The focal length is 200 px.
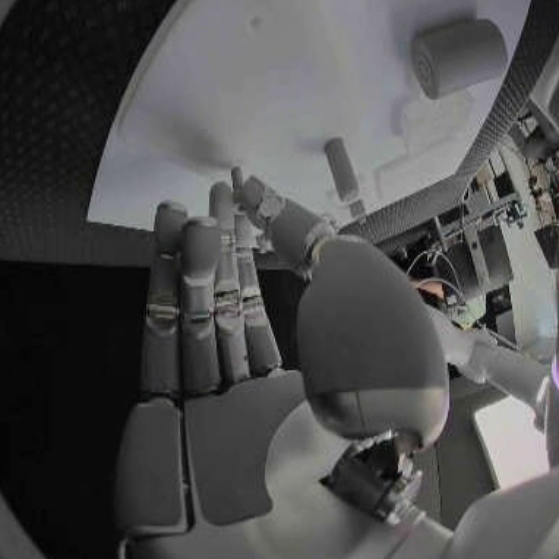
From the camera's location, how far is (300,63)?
0.075m

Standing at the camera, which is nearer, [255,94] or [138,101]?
[138,101]

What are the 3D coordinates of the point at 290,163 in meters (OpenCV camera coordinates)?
(0.009, -0.079, 0.154)

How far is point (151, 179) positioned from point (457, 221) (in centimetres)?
149.2

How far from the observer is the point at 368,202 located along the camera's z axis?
29.7cm

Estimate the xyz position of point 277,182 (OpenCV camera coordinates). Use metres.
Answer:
(-0.002, -0.074, 0.176)

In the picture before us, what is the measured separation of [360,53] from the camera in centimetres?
7.5

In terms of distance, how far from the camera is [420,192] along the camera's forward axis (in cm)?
32.2

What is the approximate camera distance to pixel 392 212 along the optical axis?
1.350 feet

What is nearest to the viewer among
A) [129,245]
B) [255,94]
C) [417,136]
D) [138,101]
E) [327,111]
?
[138,101]

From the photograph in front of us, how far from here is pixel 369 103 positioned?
4.36 inches

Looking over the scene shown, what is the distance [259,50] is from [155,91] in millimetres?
51

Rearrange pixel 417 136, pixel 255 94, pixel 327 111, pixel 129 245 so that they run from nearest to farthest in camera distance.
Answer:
pixel 255 94 < pixel 327 111 < pixel 417 136 < pixel 129 245

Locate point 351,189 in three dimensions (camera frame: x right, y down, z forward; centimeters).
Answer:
(5.1, -5.0, 12.5)

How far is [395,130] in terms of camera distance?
0.466ft

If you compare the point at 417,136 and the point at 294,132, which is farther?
the point at 417,136

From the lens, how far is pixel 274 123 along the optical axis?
0.108m

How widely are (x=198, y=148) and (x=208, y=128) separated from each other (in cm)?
1.6

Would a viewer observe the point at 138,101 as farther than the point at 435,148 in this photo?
No

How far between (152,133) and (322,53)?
3.87 inches

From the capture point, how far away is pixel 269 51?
0.215 ft

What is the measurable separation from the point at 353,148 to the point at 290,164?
63 millimetres
